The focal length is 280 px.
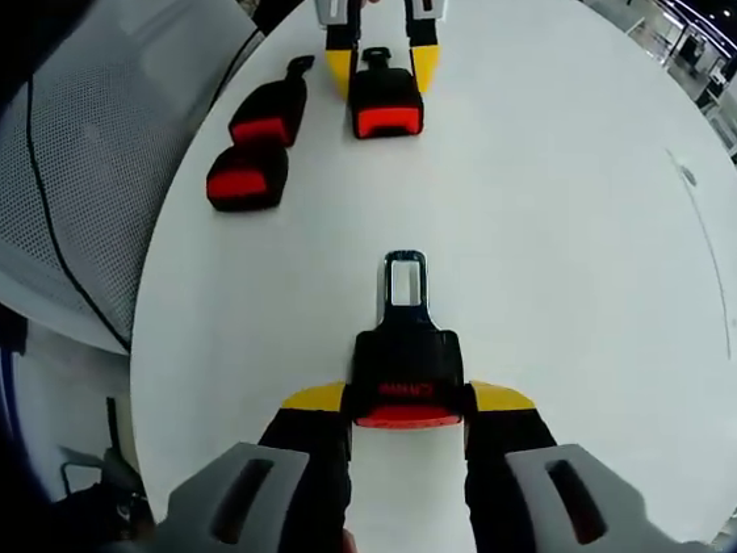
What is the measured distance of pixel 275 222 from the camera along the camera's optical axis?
17.1cm

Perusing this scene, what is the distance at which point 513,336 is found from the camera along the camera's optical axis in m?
0.140

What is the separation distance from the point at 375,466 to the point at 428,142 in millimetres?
216

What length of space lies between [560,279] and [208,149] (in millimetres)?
299

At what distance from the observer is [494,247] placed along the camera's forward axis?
15.9 centimetres

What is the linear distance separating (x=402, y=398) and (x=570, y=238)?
15.8cm

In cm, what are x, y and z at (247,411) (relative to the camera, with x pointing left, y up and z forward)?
(6.9, -7.5, 13.3)

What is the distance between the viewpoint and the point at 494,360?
0.137 metres

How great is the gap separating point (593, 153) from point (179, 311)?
37.9 cm

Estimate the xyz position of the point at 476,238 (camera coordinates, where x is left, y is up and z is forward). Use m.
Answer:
(-0.066, 0.023, 0.161)

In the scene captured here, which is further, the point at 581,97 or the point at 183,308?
the point at 581,97

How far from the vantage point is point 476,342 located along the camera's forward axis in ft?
0.462

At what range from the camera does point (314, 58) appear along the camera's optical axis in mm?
233

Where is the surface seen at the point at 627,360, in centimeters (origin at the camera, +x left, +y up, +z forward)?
(-18.0, -6.2, 12.6)

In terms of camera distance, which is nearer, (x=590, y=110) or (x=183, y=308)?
(x=183, y=308)

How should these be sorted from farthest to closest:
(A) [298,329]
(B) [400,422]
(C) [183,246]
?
(C) [183,246] → (A) [298,329] → (B) [400,422]

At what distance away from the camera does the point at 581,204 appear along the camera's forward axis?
6.64 inches

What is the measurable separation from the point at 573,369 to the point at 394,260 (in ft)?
0.427

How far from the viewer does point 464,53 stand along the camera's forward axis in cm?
24.8

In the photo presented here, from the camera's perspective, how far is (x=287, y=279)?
6.22 inches

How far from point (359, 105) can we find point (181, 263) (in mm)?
165

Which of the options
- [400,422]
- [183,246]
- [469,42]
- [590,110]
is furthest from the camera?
[469,42]
